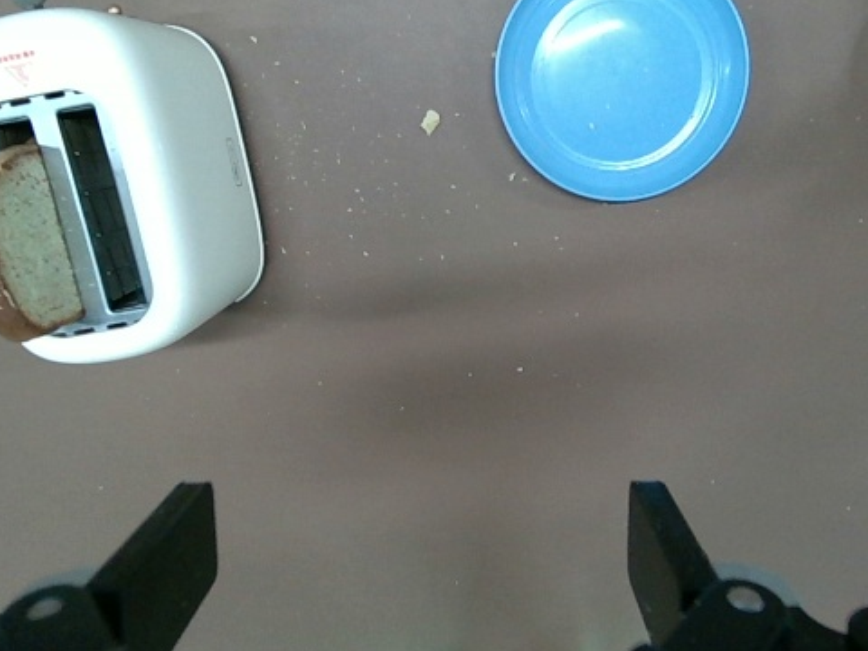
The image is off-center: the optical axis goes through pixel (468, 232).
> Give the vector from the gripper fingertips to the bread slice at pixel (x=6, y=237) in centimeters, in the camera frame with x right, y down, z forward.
-24.4, -5.9, 21.7
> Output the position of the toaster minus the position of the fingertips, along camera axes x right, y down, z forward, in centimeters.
-19.8, -14.3, 25.6
